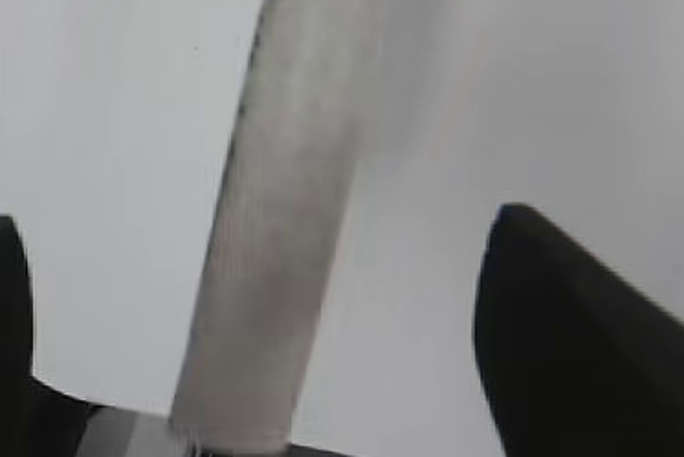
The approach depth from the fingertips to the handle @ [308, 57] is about 1.7 cm.
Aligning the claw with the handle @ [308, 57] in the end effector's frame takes 0.8 cm right and 2.6 cm up.
